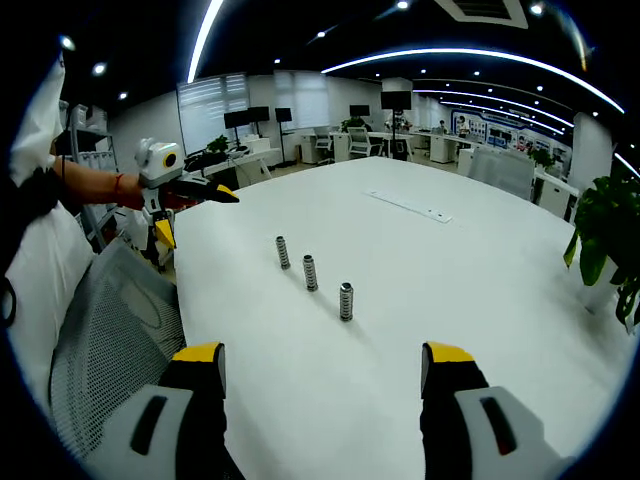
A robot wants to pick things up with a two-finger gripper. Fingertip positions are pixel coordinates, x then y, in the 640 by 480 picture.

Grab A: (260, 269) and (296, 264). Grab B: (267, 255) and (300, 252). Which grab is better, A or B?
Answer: B

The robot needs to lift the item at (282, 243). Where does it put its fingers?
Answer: [[273, 256], [293, 251]]

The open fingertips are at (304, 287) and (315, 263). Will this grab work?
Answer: Yes

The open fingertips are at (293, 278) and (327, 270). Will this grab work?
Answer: Yes

